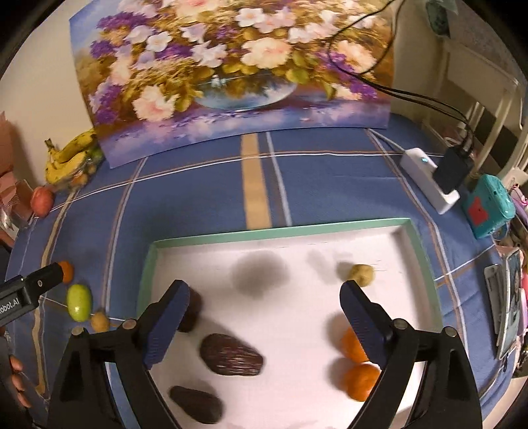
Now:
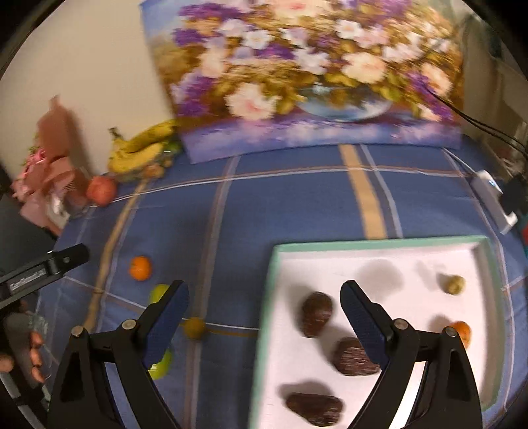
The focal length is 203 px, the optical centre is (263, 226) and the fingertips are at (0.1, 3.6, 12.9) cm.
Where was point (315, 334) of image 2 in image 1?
[187, 330]
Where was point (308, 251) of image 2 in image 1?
[184, 246]
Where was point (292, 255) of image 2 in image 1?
[167, 251]
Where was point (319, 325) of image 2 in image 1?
[191, 320]
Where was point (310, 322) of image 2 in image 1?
[184, 318]
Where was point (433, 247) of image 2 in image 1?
[331, 233]
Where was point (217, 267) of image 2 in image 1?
[116, 267]
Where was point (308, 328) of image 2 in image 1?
[182, 324]
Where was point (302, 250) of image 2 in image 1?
[177, 245]
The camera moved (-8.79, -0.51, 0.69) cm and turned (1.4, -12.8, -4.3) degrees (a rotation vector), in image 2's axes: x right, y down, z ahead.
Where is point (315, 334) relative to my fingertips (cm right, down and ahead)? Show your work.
In image 1: (187, 330)
Lens distortion: too large to triangulate
Estimated depth ≈ 16.1 cm
Right of the camera ≈ 4.7 cm
Down from the camera ≈ 9.9 cm
Offset = (right, down, depth) - fingertips = (4.7, 9.9, 16.1) - (0.1, 3.6, 12.9) = (4.6, 6.3, 3.2) cm
Would the fingertips close on that exact spot? no
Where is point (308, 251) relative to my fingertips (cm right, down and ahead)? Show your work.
In image 1: (184, 246)
Lens distortion: too large to triangulate
Estimated depth ≈ 20.7 cm
Right of the camera ≈ 4.8 cm
Down from the camera ≈ 2.7 cm
Offset = (right, down, depth) - fingertips = (4.8, 2.7, 20.7) - (0.1, 3.6, 12.9) = (4.7, -0.9, 7.8) cm
Would the fingertips close on that exact spot? no
